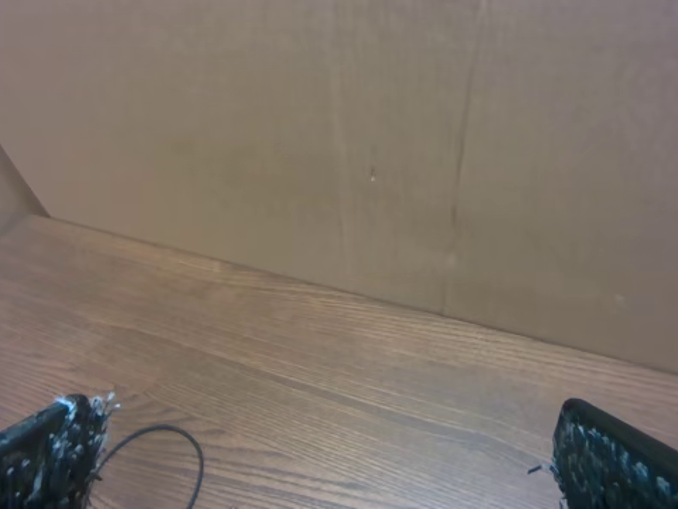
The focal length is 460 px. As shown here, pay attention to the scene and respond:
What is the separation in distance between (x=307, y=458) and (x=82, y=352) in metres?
0.392

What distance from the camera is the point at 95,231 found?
891 millimetres

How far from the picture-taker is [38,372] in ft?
2.197

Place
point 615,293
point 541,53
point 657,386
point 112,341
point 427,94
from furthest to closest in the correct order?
point 112,341, point 657,386, point 615,293, point 427,94, point 541,53

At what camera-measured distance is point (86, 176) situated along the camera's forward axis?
780mm

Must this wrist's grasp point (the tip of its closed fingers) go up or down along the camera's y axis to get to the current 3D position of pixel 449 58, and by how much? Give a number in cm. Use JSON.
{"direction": "up", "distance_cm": 21.1}

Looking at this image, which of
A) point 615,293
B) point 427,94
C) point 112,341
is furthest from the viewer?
point 112,341

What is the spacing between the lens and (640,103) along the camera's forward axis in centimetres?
37.8

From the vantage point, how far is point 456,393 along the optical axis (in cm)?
58.1

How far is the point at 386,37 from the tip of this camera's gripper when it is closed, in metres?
0.403

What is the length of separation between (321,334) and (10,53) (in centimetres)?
59.7

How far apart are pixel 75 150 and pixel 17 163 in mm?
201

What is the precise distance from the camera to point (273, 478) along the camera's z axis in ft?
1.744

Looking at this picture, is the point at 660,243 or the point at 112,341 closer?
the point at 660,243

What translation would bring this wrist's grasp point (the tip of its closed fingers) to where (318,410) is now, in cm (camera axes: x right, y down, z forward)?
(-2.5, 16.5, 49.0)

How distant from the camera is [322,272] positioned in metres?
0.709

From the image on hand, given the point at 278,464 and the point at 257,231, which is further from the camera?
the point at 257,231

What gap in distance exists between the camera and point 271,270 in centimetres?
75.9

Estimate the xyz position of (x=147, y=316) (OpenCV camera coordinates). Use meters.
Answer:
(-0.305, 0.098, 0.724)

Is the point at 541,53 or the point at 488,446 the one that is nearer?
the point at 541,53

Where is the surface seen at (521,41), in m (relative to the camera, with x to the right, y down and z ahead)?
(0.152, -0.177, 0.380)

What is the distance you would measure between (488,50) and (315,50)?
0.545 feet

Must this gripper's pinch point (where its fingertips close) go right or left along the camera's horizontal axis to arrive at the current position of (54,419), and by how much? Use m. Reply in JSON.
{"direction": "left", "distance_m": 0.048}

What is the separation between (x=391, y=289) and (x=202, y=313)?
0.976 feet

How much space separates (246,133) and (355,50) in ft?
0.621

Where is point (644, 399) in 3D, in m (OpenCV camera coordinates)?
(0.367, 0.174, 0.550)

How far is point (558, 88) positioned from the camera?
15.52 inches
